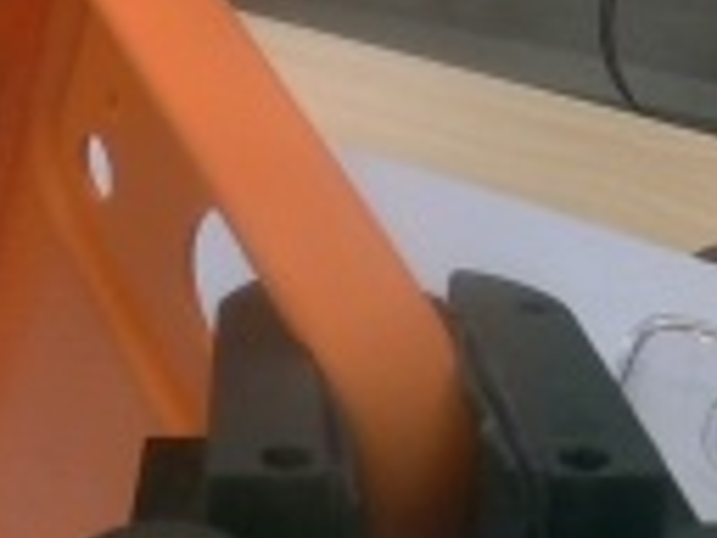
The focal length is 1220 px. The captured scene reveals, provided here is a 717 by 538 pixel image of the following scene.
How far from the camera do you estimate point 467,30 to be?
73.89 inches

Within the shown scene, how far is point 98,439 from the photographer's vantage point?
0.147 meters

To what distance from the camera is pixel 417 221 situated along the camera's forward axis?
0.437 m

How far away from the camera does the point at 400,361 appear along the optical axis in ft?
0.277

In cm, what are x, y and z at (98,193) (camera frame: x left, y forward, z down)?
(2.9, 13.3, -0.8)

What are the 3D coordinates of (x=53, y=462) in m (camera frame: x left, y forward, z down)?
(0.042, 0.164, 0.027)

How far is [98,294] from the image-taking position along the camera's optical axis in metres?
0.133

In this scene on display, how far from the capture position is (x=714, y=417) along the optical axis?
0.322 metres

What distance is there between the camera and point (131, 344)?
0.128 metres

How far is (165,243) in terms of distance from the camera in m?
0.116

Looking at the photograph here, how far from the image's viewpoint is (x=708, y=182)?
0.487 m

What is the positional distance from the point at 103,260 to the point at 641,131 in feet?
1.347

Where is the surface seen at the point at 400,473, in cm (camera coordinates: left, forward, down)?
(-0.3, 8.4, 1.4)

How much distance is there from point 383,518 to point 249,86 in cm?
3.8
